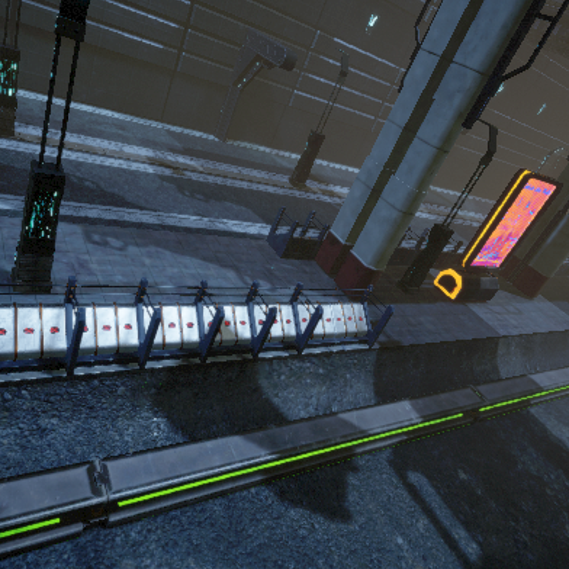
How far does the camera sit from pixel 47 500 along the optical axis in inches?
245

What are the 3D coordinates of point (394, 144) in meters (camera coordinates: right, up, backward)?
(2.90, 3.72, -12.29)

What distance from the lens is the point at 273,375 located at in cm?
1011

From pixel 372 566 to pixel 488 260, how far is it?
17818 mm

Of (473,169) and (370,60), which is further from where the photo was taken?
(473,169)

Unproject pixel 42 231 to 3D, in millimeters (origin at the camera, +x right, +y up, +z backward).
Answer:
(-4477, 986, -8534)

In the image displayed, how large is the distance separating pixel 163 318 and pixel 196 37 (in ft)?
49.6

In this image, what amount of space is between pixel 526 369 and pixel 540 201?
5894 mm

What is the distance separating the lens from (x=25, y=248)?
26.9 ft

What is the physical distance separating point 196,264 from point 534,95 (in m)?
30.9

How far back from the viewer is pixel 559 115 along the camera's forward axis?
3500cm

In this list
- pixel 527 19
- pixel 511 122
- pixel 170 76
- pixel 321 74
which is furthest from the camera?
pixel 511 122

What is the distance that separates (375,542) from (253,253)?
26.3 feet

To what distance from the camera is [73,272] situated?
975 centimetres

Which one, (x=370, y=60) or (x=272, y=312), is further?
(x=370, y=60)

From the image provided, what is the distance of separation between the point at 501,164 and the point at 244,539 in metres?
34.7

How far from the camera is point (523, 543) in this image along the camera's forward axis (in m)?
9.94

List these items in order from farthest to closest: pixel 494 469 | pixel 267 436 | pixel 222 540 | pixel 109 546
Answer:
1. pixel 494 469
2. pixel 267 436
3. pixel 222 540
4. pixel 109 546

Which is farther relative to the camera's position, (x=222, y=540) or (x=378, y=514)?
(x=378, y=514)

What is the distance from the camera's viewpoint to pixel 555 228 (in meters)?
19.1

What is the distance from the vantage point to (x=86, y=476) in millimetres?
6698

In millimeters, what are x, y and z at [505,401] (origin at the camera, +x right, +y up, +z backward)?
(6231, -3283, -13212)

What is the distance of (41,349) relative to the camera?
7343 millimetres
